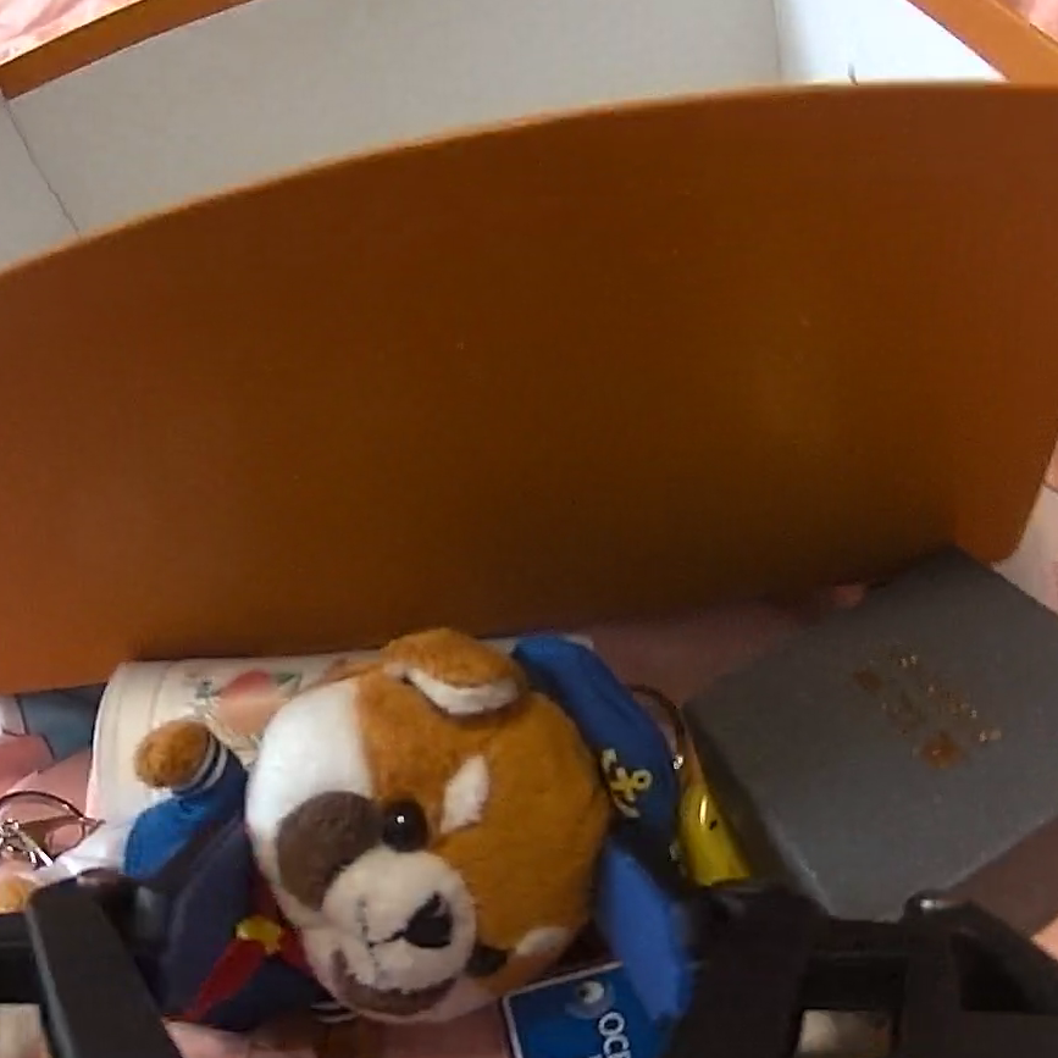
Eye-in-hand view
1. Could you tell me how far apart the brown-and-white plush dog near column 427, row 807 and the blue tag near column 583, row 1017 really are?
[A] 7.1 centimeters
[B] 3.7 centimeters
A
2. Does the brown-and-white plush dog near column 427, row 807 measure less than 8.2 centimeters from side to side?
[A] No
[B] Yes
B
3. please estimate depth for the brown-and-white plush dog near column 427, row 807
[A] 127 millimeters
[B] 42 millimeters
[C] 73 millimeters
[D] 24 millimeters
A
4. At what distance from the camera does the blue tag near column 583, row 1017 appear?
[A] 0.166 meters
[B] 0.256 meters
A
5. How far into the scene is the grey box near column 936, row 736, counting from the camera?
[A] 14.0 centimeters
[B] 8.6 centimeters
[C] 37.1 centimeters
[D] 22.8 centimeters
A
